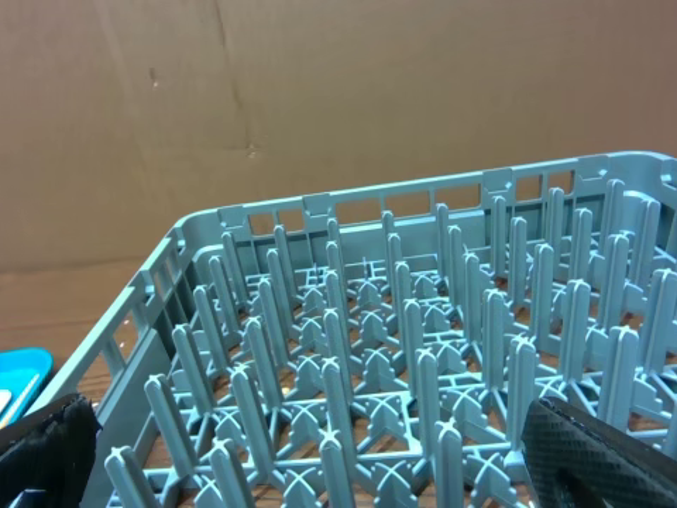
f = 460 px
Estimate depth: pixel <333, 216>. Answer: Depth: 49.8 cm.
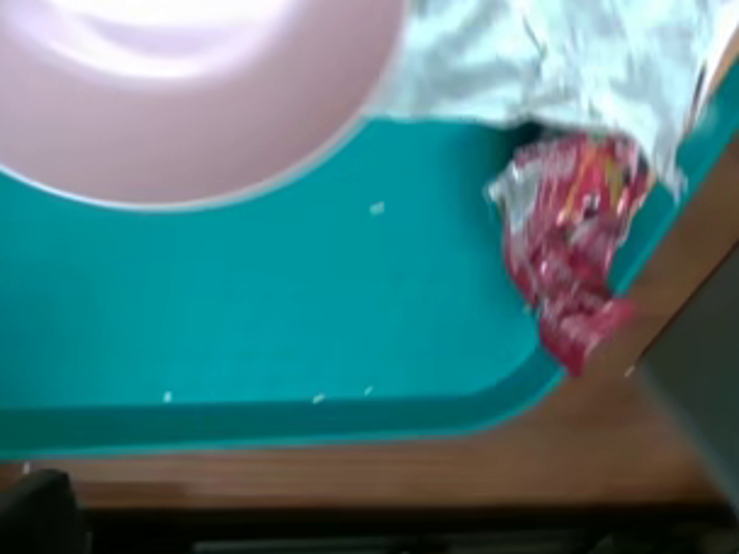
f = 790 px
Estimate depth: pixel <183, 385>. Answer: Depth: 34.8 cm.
